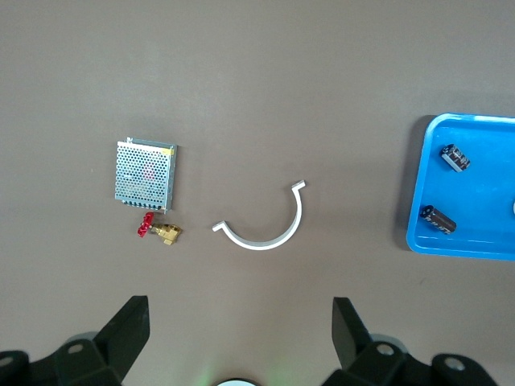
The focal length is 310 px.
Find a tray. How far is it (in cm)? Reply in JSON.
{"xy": [476, 196], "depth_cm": 59.7}
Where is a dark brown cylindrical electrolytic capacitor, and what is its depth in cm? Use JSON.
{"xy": [430, 213], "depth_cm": 57.8}
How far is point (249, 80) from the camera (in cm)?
56.7
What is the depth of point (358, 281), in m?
0.644
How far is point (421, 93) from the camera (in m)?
0.561
